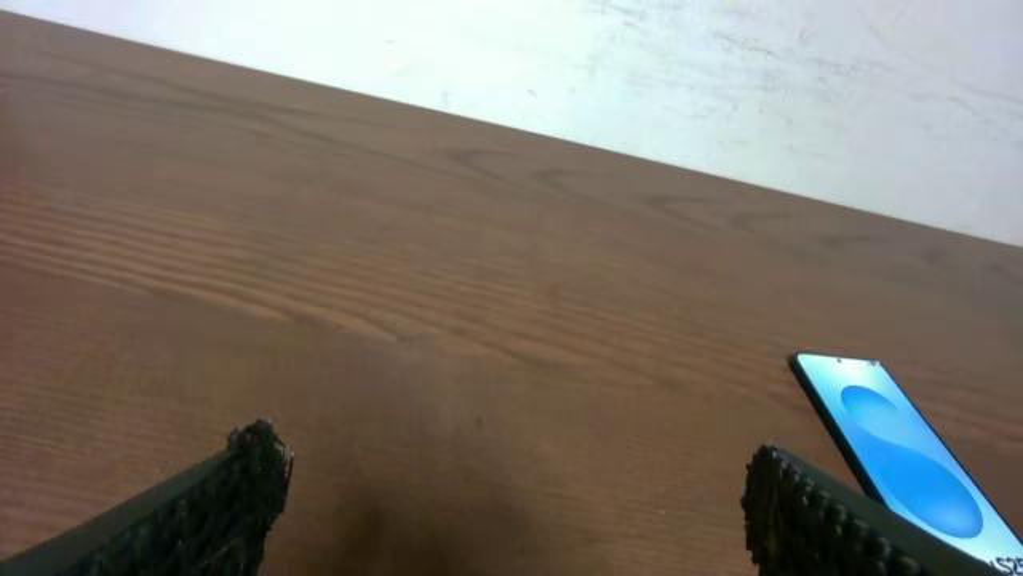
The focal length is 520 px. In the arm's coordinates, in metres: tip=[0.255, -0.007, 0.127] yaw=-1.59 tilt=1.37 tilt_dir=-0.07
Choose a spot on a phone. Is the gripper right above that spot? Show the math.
Phone: pixel (911, 474)
Going straight down, the gripper lands: below the image
Offset right in the image ≈ 0.268 m
Offset up in the image ≈ 0.114 m
Image right, in the arm's axes = (cos(yaw), sin(yaw)) = (cos(-1.59), sin(-1.59)) = (-0.019, -1.000)
Image up, in the arm's axes = (-sin(yaw), cos(yaw)) = (1.000, -0.019)
Move = offset right × image right + offset up × image up = 0.268 × (-0.019, -1.000) + 0.114 × (1.000, -0.019) = (0.109, -0.270) m
Goal = tip + move = (0.255, -0.007) + (0.109, -0.270) = (0.364, -0.277) m
Length of the move = √(0.109² + (-0.270)²) = 0.291 m
Lined up (within 0.02 m)? 0.291 ≥ 0.02, so no
